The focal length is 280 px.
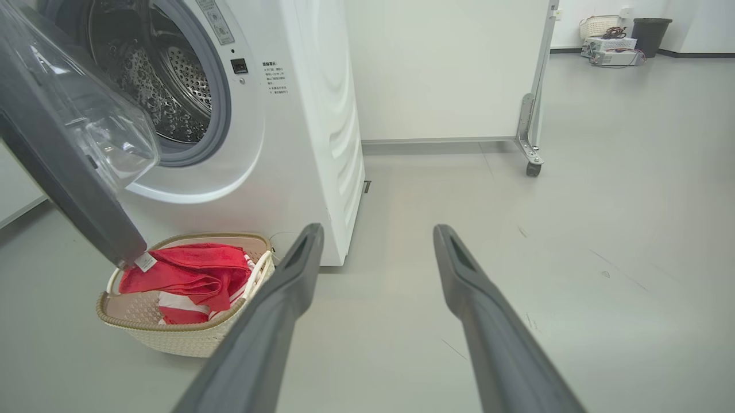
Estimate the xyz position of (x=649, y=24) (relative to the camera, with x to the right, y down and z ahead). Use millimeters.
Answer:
(2269, -1618, 2055)

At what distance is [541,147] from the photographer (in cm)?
109.8

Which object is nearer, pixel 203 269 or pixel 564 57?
pixel 203 269

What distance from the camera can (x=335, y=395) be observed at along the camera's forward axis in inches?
18.68

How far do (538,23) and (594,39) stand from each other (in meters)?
2.274

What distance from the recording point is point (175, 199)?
581mm

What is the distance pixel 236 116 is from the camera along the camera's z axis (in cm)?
49.2

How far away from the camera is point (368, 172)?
110.8 centimetres

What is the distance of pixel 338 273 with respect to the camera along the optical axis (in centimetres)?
70.1

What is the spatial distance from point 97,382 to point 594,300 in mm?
1002

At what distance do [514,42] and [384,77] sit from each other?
1.364 feet

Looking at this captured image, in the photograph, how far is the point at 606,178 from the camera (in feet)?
2.855

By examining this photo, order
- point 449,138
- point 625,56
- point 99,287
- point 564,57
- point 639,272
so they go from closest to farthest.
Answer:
point 639,272 → point 99,287 → point 449,138 → point 625,56 → point 564,57

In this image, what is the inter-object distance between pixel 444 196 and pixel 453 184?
8.2 cm

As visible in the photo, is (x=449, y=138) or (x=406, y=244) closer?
(x=406, y=244)

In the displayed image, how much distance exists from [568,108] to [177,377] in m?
1.875

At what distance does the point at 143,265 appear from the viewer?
46.9 cm

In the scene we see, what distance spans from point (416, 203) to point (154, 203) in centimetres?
68.7

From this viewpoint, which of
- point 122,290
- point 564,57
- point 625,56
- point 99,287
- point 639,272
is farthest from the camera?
point 564,57

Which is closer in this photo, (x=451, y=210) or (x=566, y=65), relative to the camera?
(x=451, y=210)

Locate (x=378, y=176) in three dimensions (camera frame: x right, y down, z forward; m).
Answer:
(0.052, -0.201, 1.079)

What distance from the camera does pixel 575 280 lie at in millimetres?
595

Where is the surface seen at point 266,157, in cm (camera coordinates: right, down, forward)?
(-17.6, -12.9, 50.9)
